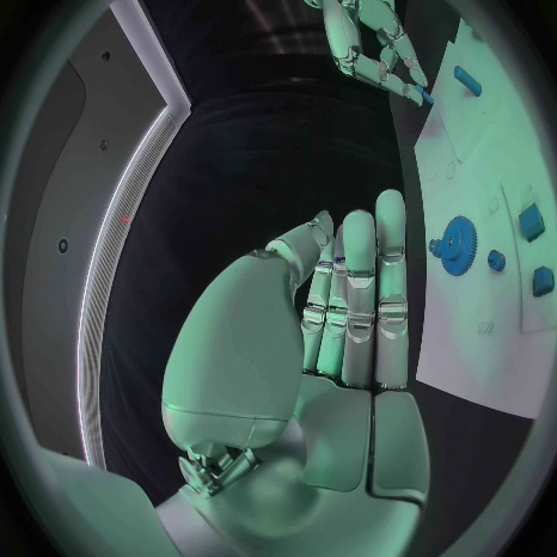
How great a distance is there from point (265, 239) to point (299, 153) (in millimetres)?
401

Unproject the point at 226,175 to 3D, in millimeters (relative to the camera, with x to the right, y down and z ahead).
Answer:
(-281, -443, 790)

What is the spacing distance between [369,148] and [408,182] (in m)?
0.54

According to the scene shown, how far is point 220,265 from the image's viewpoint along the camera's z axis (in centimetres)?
68.9

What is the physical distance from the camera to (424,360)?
6.88 inches

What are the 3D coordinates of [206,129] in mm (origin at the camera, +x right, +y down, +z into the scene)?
(-542, -879, 955)

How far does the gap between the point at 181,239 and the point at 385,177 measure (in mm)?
1048

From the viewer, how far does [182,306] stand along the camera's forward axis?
27.64 inches

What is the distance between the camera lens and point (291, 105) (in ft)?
2.66

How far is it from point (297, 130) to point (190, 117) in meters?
1.09

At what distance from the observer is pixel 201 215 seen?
77.3cm

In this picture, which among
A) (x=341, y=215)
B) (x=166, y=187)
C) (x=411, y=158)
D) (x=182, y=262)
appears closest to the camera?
(x=411, y=158)

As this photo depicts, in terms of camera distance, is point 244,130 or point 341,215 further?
point 244,130

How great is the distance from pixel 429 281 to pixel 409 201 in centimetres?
16.6

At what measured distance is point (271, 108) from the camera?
0.84 meters

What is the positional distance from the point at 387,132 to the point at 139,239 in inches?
64.69

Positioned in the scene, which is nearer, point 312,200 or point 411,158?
point 411,158

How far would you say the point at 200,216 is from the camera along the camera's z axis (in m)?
0.77

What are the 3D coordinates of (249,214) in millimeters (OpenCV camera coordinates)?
(-131, -228, 704)

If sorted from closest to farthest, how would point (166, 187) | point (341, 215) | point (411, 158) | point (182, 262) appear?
point (411, 158) < point (341, 215) < point (182, 262) < point (166, 187)

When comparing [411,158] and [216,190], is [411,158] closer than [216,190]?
Yes

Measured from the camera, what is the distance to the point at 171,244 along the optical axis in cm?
78.9

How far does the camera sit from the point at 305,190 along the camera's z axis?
66.8cm
